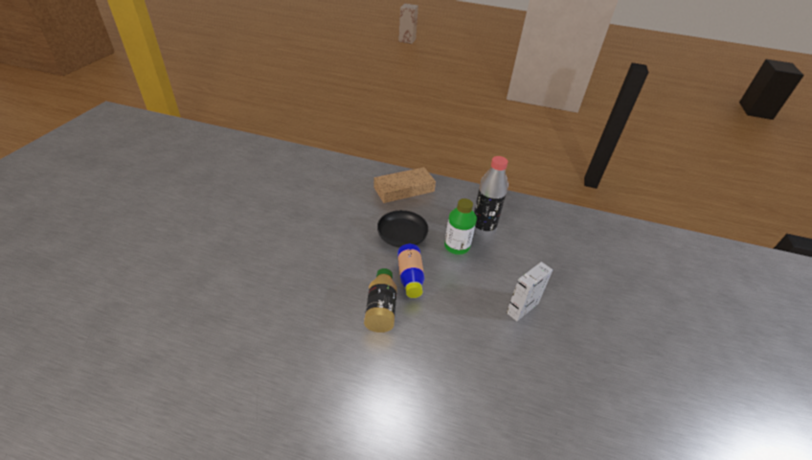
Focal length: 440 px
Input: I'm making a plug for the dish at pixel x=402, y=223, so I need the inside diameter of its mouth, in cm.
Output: 10.5
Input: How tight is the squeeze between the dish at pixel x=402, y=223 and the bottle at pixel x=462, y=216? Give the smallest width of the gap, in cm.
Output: 3.8
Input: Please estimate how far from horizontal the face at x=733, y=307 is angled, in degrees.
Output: 0
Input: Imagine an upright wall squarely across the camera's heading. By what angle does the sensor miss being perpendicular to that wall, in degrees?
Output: 48
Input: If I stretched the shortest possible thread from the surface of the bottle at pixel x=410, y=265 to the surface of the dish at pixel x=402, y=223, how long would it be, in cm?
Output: 2.4
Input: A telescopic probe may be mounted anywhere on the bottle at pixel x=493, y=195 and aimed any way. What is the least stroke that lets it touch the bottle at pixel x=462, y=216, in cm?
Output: 3.2
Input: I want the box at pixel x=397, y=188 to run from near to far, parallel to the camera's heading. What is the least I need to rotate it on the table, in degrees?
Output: 62
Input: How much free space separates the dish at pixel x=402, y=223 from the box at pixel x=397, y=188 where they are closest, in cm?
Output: 5.2
